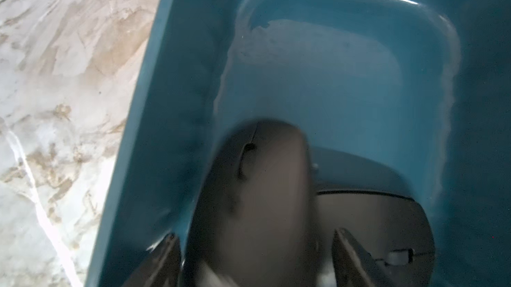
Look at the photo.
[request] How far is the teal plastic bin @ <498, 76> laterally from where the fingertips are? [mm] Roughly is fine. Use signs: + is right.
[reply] 117
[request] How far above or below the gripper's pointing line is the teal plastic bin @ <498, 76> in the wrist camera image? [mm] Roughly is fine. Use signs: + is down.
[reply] -53
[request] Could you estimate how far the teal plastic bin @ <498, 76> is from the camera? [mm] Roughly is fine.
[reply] 109
